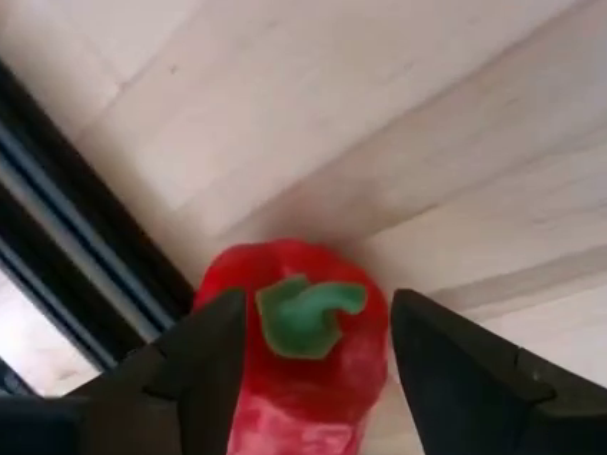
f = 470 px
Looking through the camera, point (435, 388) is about 8.4cm away.
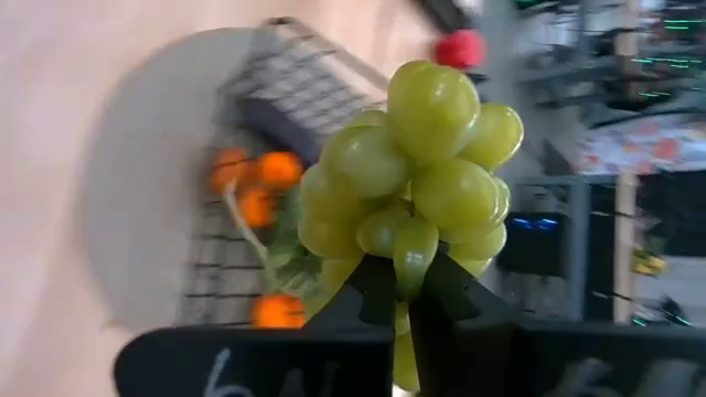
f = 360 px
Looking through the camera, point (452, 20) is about 68.5cm away.
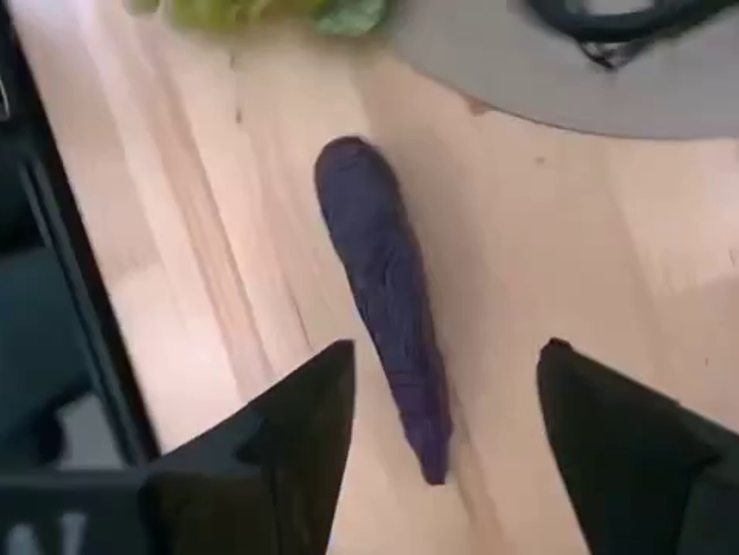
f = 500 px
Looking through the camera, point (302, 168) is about 25.0cm away.
